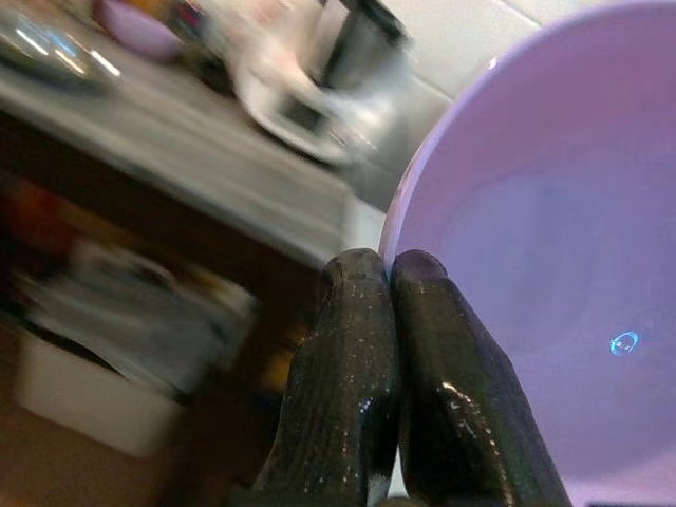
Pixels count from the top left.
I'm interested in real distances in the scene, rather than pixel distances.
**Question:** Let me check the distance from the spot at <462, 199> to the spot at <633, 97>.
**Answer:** roughly 5.5 cm

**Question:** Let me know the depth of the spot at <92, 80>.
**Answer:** roughly 52.4 cm

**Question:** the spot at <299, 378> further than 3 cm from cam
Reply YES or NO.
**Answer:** YES

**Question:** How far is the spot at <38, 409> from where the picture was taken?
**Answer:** roughly 90.7 cm

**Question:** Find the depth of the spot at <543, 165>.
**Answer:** roughly 13.4 cm

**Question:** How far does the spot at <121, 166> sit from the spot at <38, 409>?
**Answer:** roughly 75.6 cm

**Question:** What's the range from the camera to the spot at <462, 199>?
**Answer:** roughly 12.8 cm

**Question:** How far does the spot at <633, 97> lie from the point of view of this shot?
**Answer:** roughly 12.2 cm

